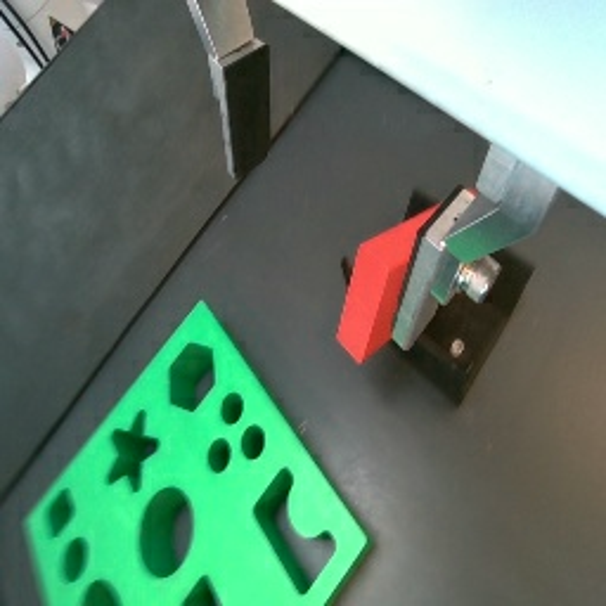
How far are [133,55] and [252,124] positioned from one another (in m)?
0.355

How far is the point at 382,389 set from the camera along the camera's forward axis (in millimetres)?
347

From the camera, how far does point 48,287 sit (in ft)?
1.375

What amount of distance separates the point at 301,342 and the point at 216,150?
0.720ft

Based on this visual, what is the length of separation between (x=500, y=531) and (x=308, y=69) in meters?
0.447

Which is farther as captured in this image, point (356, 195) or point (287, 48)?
point (287, 48)

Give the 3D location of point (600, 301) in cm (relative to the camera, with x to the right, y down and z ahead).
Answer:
(26.4, -0.2, 31.8)

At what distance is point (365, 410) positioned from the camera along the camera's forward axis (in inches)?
13.58

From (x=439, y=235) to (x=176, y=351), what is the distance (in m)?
0.311

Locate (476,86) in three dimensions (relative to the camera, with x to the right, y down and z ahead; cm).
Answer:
(3.4, -3.1, 6.8)

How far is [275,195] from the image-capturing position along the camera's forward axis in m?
0.464

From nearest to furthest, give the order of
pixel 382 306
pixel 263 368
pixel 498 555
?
pixel 382 306 < pixel 498 555 < pixel 263 368

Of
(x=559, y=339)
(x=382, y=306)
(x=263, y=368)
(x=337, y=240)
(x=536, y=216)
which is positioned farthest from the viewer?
(x=337, y=240)

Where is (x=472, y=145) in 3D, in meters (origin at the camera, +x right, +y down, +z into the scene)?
(0.195, -0.133, 0.407)

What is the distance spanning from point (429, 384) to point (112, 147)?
39.6cm

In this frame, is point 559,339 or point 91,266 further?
point 91,266

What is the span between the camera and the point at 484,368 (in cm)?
32.7

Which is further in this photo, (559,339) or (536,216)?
(559,339)

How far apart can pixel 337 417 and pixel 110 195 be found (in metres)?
0.322

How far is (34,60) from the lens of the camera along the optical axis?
0.543 metres

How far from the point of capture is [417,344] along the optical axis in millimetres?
298

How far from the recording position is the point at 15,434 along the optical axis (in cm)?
42.2

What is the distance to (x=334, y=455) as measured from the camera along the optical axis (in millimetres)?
339
